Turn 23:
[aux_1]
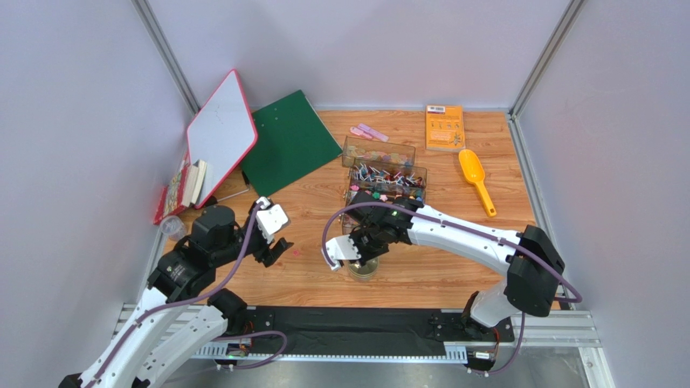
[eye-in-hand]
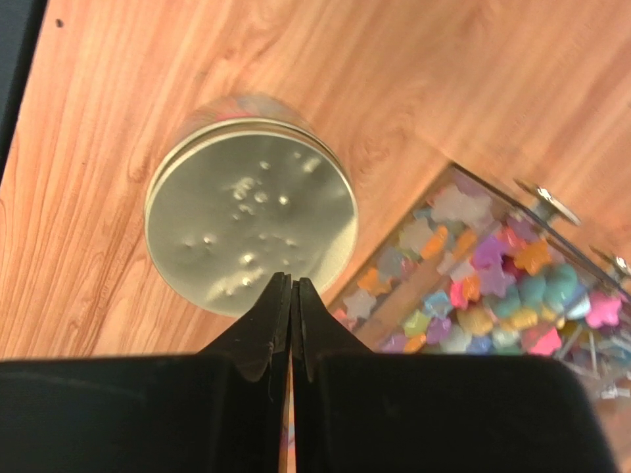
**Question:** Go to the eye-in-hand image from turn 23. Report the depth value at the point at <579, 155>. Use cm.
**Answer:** 26.0 cm.

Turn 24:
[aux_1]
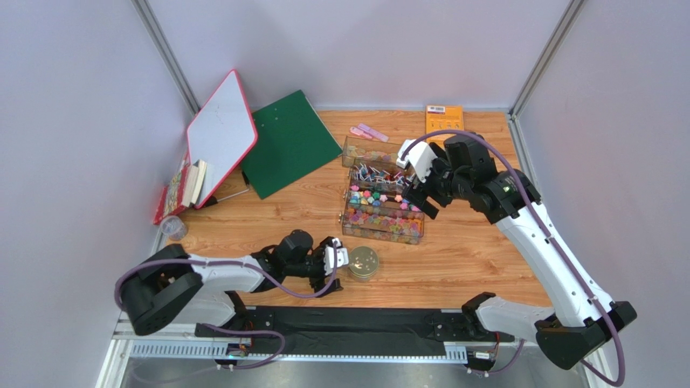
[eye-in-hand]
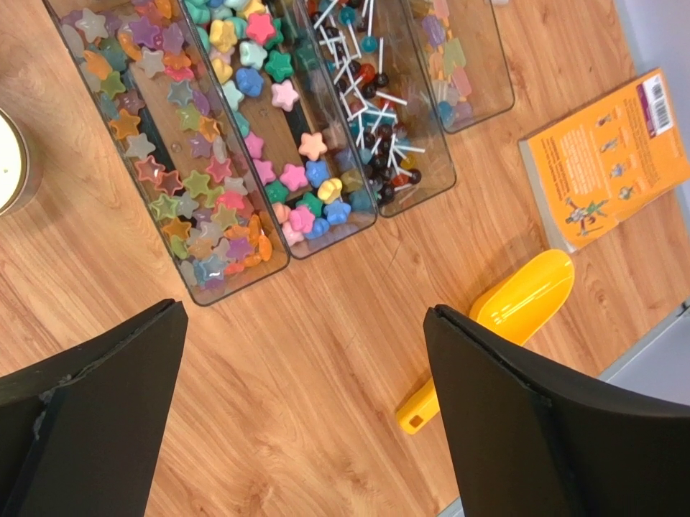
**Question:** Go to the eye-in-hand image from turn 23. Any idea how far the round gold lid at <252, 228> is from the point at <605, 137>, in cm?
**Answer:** 22.6 cm.

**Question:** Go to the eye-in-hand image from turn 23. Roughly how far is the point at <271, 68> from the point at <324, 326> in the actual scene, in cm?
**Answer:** 14.6 cm.

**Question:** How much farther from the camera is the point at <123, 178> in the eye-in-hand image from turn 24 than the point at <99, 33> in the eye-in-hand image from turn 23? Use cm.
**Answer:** 17.2 cm.

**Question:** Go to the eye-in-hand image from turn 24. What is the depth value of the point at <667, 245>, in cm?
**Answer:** 59.9 cm.

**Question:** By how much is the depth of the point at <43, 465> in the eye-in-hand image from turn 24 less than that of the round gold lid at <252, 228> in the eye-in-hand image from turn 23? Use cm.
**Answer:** 9.5 cm.

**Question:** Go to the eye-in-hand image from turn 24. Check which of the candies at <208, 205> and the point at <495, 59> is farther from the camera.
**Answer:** The point at <495, 59>.

